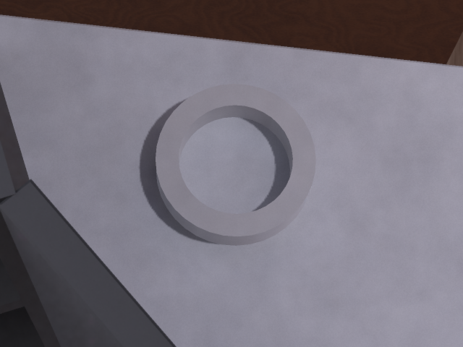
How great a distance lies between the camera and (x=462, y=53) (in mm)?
1920

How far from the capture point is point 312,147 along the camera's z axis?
0.93 metres

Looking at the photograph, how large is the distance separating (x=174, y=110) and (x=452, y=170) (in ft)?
0.64

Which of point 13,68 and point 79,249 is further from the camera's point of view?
point 13,68

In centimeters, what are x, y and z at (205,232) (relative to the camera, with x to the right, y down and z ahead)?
(-1.7, 3.9, 91.2)

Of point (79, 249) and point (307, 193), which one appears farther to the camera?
point (307, 193)

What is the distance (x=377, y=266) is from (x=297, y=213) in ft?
0.21

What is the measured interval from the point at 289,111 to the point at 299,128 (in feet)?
0.04

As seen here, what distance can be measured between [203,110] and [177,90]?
0.125ft

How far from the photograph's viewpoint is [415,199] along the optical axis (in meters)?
0.94

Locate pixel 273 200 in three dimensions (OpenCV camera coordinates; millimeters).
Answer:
(28, 18, 915)

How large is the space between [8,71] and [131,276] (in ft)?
0.56

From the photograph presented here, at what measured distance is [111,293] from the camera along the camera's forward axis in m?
0.45

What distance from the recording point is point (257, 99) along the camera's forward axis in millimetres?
936

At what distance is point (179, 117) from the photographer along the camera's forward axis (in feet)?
3.05

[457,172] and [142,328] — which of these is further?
[457,172]

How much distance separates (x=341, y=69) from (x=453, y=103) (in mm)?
81

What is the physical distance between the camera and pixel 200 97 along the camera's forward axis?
935 millimetres

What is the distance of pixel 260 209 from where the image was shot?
2.996 feet

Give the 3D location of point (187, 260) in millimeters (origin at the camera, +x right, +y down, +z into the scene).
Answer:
(-29, 58, 926)

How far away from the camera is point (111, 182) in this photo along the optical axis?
37.00 inches
